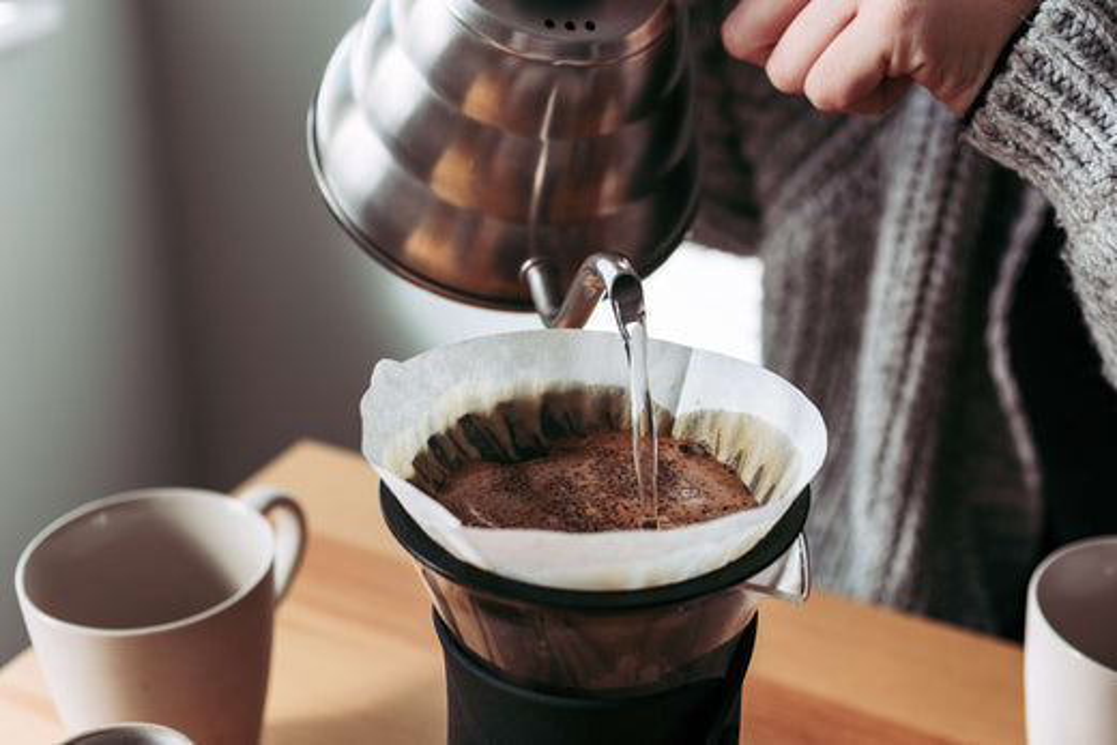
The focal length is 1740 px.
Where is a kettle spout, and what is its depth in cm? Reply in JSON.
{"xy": [585, 290], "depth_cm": 51.6}
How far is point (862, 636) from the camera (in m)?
0.667
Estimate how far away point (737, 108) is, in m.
0.830
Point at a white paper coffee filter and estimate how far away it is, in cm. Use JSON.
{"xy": [589, 361], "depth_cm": 51.5}
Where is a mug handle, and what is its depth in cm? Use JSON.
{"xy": [282, 531], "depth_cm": 63.2}
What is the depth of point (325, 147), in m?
0.562
